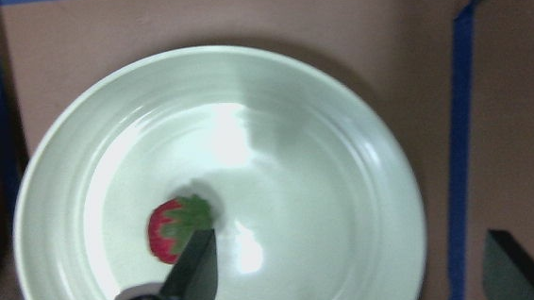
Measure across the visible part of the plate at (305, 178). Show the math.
Actual size ~ 18.5 cm
Edges: (22, 185), (416, 185)
Apparent size = 416 - 22 = 394 px
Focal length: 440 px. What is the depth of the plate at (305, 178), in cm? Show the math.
Depth = focal length * actual size / apparent size = 440 * 18.5 / 394 = 20.7 cm
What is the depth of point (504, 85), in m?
0.219
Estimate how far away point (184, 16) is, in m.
0.217
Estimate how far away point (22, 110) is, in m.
0.228
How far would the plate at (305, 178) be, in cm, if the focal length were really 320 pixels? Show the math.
Depth = focal length * actual size / apparent size = 320 * 18.5 / 394 = 15.0 cm
